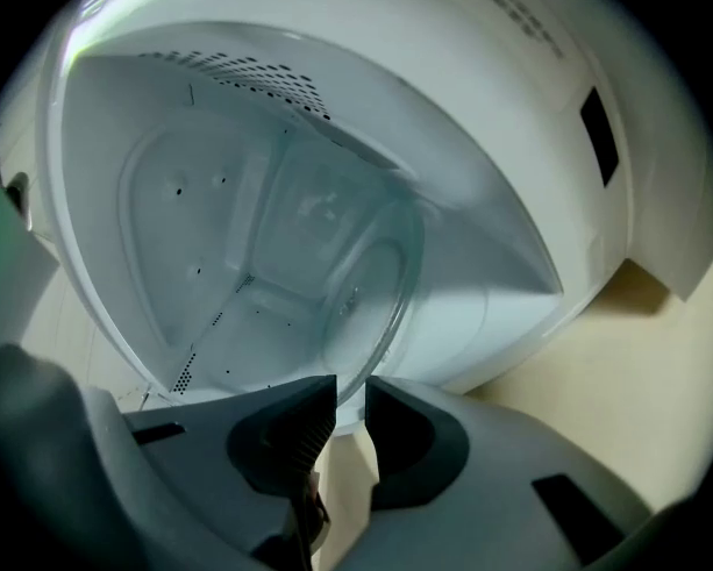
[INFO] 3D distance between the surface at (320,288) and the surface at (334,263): 0.07 metres
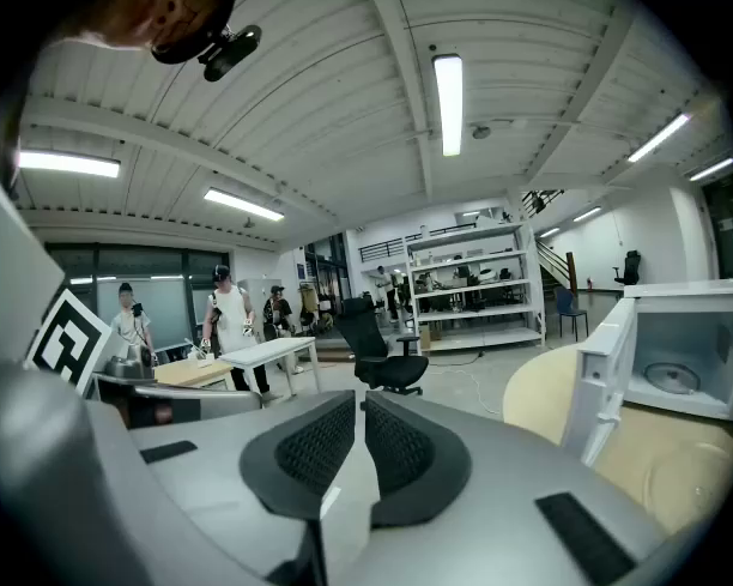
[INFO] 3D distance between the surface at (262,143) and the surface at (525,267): 4.16 metres
